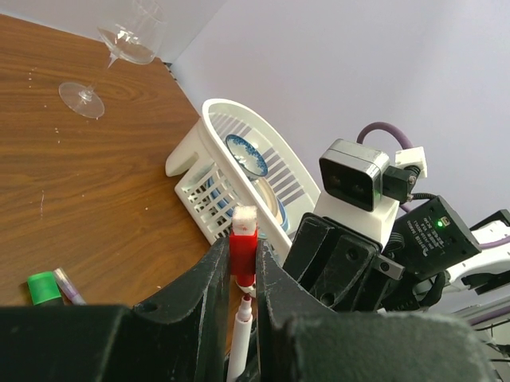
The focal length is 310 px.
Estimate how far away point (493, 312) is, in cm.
70.8
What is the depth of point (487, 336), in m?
0.75
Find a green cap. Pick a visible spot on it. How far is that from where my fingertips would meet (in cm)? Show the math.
Where the fingertips would meet: at (242, 245), depth ≈ 14.8 cm
Green cap: at (43, 286), depth ≈ 33.5 cm
Forward = object depth - fingertip depth = 33.5 - 14.8 = 18.7 cm
Right of the fingertips ≈ -22.8 cm
Down from the fingertips ≈ 7.7 cm
Straight-line distance = √(forward² + right² + down²) = √(18.7² + (-22.8)² + 7.7²) = 30.5 cm
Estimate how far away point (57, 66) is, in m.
0.56
